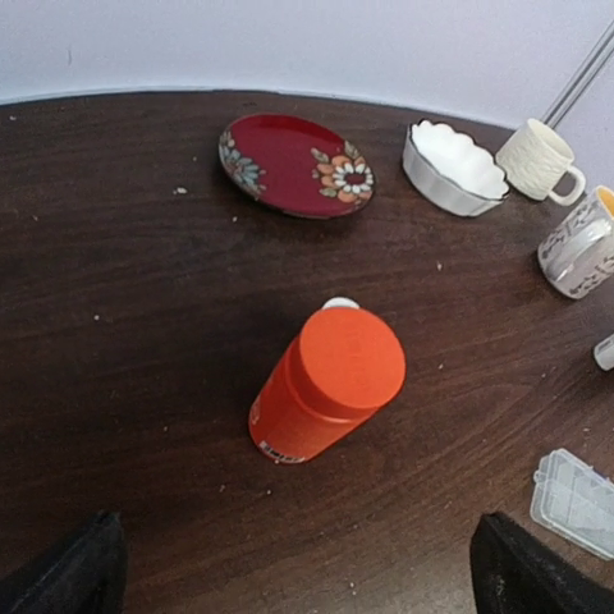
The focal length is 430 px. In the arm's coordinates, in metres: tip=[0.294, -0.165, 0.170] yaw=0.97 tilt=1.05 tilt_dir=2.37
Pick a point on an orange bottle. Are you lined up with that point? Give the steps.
Orange bottle: at (342, 370)
Going straight down, the gripper lands at: (219, 562)
Gap right in the image ≈ 0.033 m
Gap up in the image ≈ 0.077 m
Image right, in the arm's axes = (cos(yaw), sin(yaw)) = (cos(0.97), sin(0.97)) = (0.565, 0.825)
Image up, in the arm's axes = (-sin(yaw), cos(yaw)) = (-0.825, 0.565)
Move = gap right * image right + gap up * image up = 0.033 * (0.565, 0.825) + 0.077 * (-0.825, 0.565) = (-0.045, 0.071) m
Target = tip + move = (0.294, -0.165) + (-0.045, 0.071) = (0.249, -0.094) m
Length of the move = sqrt((-0.045)^2 + 0.071^2) = 0.084 m
Lined up (within 0.02 m)? 0.084 >= 0.02, so no
